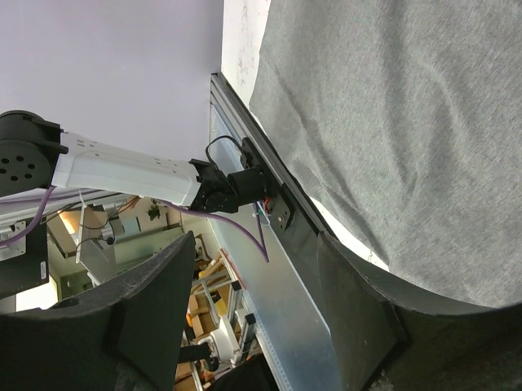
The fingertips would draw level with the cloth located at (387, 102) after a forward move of 7.1 inches.
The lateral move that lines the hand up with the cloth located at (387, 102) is 4.8 inches to the right.
